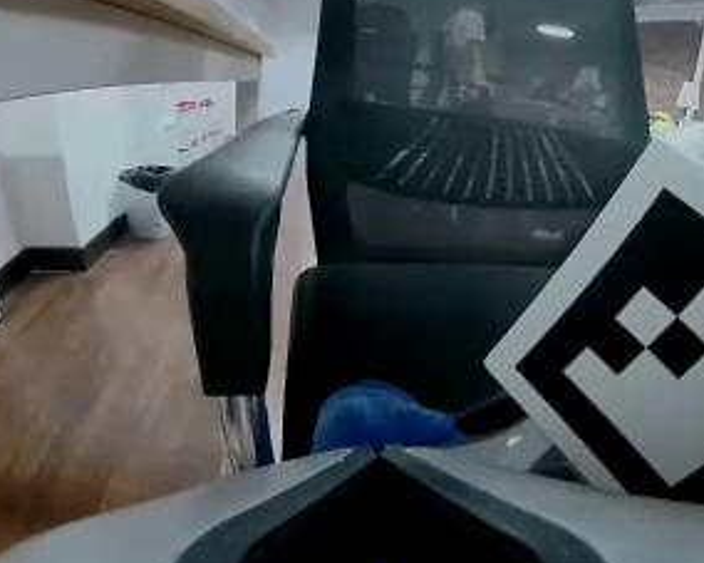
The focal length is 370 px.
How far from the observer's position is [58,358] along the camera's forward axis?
0.90 metres

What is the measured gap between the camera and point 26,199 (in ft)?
3.67

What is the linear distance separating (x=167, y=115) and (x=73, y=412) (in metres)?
1.75

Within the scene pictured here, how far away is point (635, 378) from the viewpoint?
0.199 feet

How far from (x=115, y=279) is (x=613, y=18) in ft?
5.20

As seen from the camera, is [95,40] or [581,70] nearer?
[95,40]

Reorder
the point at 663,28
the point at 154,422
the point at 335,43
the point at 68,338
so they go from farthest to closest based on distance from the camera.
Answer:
the point at 663,28 → the point at 68,338 → the point at 154,422 → the point at 335,43

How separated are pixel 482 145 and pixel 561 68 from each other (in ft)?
0.56

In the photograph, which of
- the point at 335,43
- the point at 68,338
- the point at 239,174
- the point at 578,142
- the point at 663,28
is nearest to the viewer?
the point at 239,174

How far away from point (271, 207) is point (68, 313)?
1.31 metres

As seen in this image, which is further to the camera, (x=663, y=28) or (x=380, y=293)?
(x=663, y=28)

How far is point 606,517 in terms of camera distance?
0.199 feet

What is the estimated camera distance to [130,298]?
46.47 inches

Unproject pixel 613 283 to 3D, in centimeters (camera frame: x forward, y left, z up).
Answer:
(6.3, -5.0, -0.1)

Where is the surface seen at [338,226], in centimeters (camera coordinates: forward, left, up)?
(48.5, 1.8, 7.1)

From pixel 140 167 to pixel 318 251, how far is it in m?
1.49

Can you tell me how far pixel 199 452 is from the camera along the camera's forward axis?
28.64 inches

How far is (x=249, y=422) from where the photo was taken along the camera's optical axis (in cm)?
15.3

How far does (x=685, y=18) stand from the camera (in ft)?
9.84

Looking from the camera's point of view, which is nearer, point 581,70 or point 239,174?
point 239,174

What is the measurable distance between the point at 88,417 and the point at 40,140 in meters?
0.96

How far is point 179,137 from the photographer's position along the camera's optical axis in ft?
7.59

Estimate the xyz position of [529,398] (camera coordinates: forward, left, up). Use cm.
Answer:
(8.0, -4.1, -2.7)
